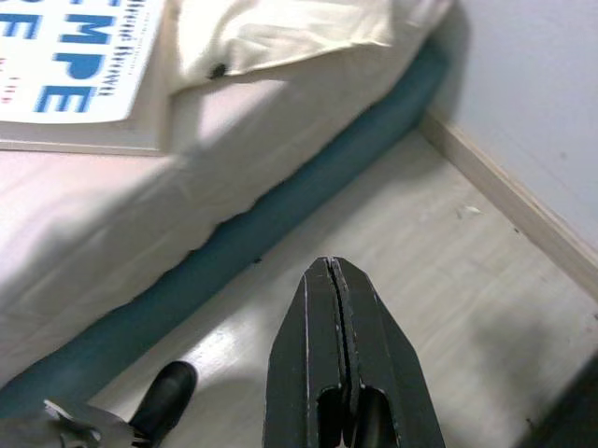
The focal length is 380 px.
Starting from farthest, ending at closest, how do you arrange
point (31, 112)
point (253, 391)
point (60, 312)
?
1. point (253, 391)
2. point (60, 312)
3. point (31, 112)

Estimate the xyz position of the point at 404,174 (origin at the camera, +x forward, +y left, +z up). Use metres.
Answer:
(0.761, -0.204, 0.096)

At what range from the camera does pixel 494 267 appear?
0.697 metres

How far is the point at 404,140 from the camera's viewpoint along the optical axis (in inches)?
30.71

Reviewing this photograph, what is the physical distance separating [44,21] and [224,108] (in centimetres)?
15.9

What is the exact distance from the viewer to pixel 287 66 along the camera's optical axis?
0.348 metres

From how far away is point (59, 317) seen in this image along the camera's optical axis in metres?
0.387

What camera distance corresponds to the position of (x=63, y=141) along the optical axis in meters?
0.323

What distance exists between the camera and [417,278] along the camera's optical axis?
0.697m

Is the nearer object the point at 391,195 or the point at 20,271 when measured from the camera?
the point at 20,271

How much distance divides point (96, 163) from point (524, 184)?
0.636 metres

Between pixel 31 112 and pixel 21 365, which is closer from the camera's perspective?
pixel 31 112

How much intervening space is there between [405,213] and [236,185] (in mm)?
420

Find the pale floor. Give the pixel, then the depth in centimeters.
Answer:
(420, 243), 71.7 centimeters

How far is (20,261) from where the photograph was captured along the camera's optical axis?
1.057 feet

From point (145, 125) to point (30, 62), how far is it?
10.4cm

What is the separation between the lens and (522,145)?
590 millimetres

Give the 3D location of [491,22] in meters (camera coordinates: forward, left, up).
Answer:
(0.495, -0.246, 0.260)
